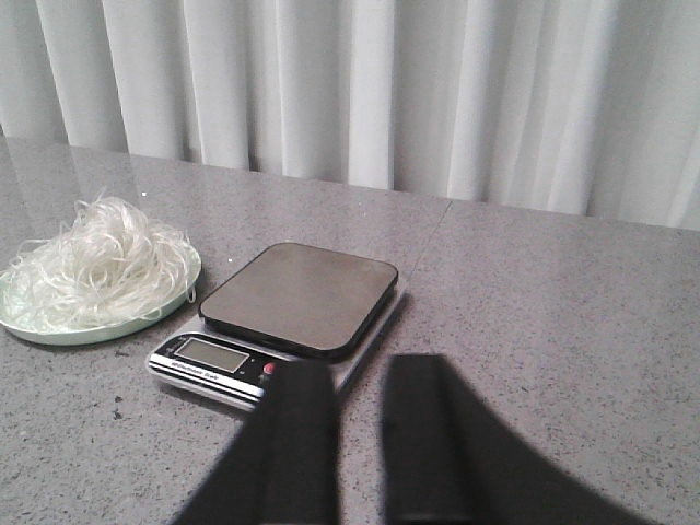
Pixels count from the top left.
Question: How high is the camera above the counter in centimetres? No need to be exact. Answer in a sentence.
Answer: The camera is at 29 centimeters.

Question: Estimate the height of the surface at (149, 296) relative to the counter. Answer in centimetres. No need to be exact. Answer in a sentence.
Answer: It's 3 centimeters up.

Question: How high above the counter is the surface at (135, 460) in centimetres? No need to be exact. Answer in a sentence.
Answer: It's 0 centimeters up.

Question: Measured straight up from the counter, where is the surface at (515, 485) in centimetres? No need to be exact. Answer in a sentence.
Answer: It's 23 centimeters up.

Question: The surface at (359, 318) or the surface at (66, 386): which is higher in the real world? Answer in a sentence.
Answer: It's the surface at (359, 318).

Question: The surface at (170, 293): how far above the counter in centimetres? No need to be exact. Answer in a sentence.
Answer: It's 3 centimeters up.

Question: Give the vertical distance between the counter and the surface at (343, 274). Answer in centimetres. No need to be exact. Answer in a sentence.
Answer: It's 4 centimeters up.

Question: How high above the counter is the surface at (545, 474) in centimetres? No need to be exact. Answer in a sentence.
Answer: It's 23 centimeters up.

